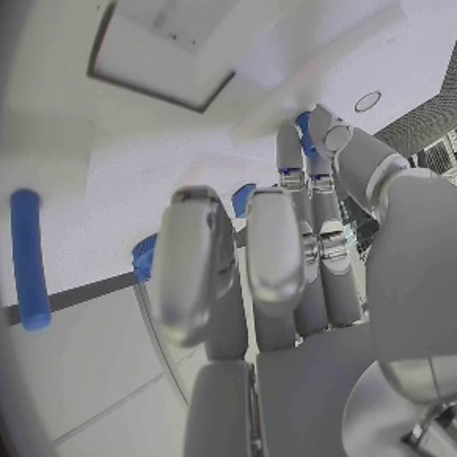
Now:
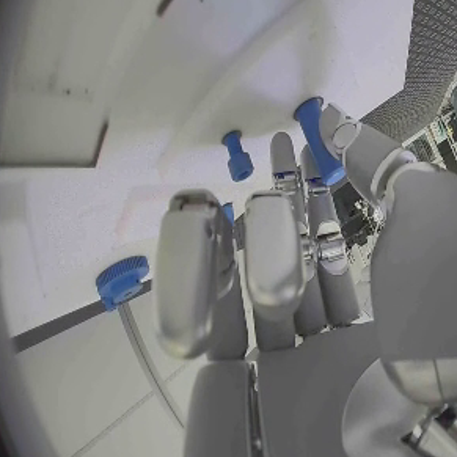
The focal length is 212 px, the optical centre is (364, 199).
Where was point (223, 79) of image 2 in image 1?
[313, 63]
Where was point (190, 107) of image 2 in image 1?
[279, 83]
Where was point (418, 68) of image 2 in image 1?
[455, 74]
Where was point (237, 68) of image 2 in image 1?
[326, 56]
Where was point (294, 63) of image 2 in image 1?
[367, 60]
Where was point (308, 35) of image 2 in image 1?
[383, 38]
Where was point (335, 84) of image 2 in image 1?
[390, 83]
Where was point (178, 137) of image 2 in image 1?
[259, 110]
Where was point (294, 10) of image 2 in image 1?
[379, 15]
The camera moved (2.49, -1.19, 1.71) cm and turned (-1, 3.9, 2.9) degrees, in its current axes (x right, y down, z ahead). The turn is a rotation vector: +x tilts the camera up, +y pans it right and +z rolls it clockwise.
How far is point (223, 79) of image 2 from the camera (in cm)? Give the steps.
Match in image 1: (313, 63)
Lens distortion: too large to triangulate
Depth by eye ~ 7.1 cm
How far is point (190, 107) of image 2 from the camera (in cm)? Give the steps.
Match in image 1: (279, 83)
Lens distortion: too large to triangulate
Depth by eye ~ 6.8 cm
